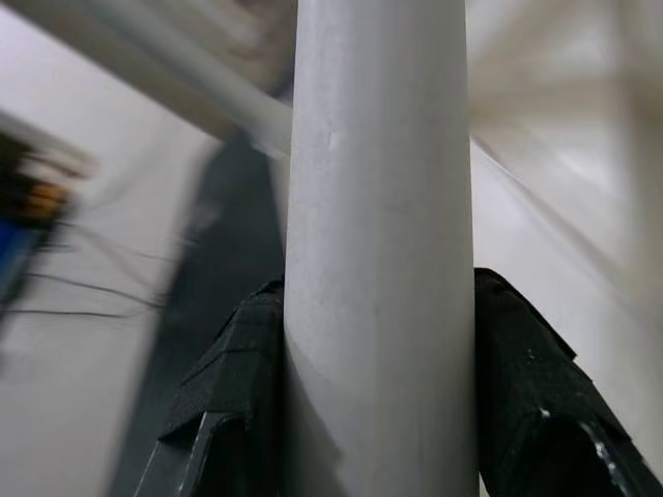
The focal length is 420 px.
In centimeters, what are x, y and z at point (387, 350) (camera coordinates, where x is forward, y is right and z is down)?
(6.3, 0.9, 1.6)

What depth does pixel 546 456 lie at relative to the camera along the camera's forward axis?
0.187 ft

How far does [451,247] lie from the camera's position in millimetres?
68

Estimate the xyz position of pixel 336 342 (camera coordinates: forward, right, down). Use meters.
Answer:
(0.064, 0.001, 0.015)

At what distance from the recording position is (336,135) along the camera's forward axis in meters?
0.07

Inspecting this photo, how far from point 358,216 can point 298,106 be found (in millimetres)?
26

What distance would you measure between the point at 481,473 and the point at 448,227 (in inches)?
1.60

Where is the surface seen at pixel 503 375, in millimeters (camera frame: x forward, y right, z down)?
(63, 26, 19)

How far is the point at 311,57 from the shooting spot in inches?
3.03

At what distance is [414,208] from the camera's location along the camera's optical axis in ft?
0.22

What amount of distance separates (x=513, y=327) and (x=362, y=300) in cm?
2.6

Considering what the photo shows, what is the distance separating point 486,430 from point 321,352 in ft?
0.10

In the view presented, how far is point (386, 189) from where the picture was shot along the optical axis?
67 millimetres

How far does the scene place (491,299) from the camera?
7.5 centimetres

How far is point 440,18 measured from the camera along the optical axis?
7.5 cm

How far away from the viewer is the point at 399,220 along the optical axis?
66 millimetres

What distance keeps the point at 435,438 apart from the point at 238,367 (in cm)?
3.1
